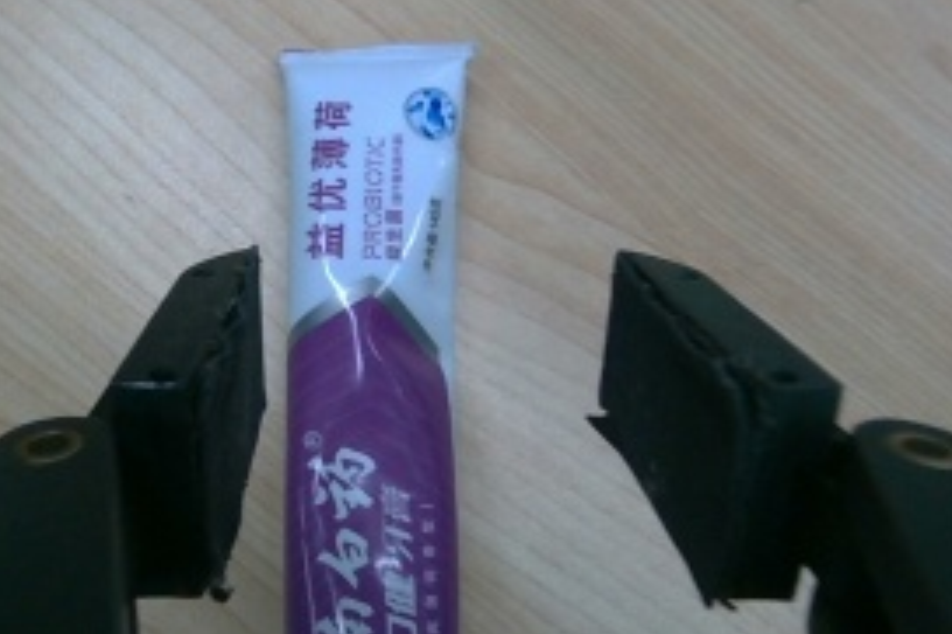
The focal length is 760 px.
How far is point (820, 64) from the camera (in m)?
0.20
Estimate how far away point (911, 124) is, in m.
0.19
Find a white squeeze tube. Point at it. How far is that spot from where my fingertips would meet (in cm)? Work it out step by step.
Where the fingertips would meet: pixel (429, 303), depth: about 11.2 cm
White squeeze tube: pixel (379, 92), depth: about 17.0 cm
Forward = object depth - fingertip depth = 17.0 - 11.2 = 5.8 cm
Right of the fingertips: about -0.7 cm
Down from the fingertips: about -4.3 cm
Distance = sqrt(forward^2 + right^2 + down^2) = sqrt(5.8^2 + (-0.7)^2 + (-4.3)^2) = 7.3 cm
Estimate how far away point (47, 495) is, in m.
0.06
